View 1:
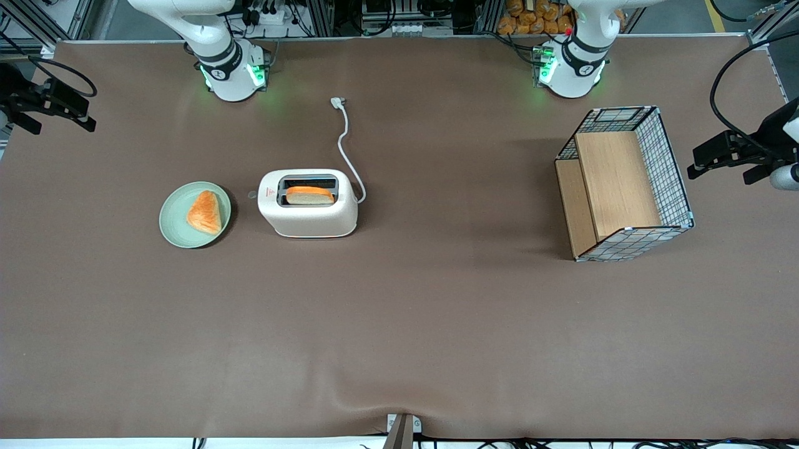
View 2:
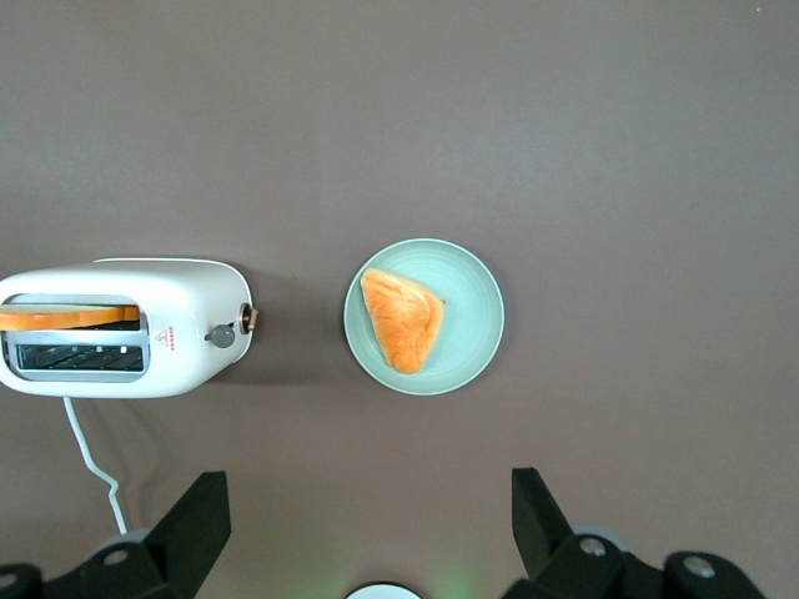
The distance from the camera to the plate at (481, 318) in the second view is 608 mm.
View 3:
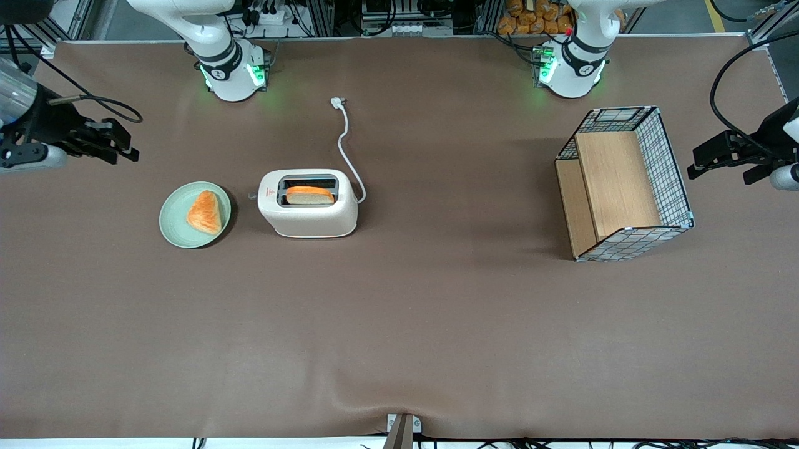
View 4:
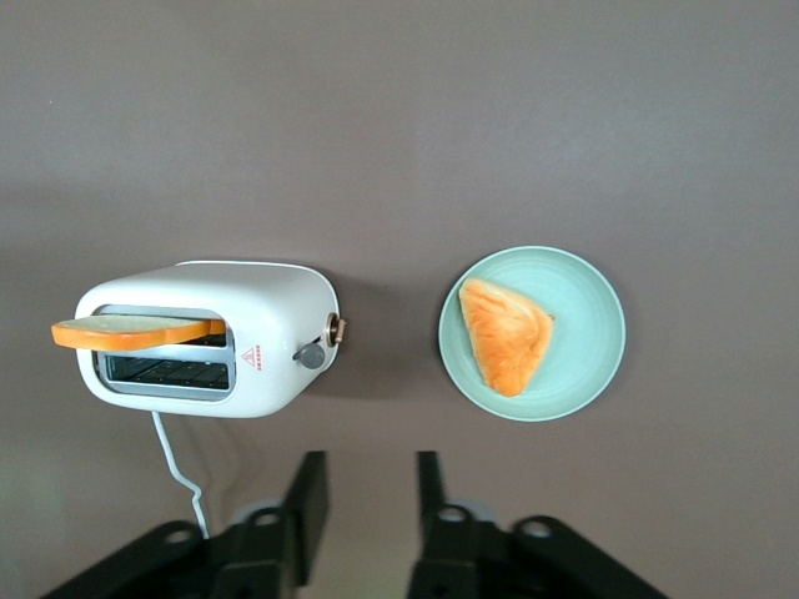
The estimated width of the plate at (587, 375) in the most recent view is 202 mm.
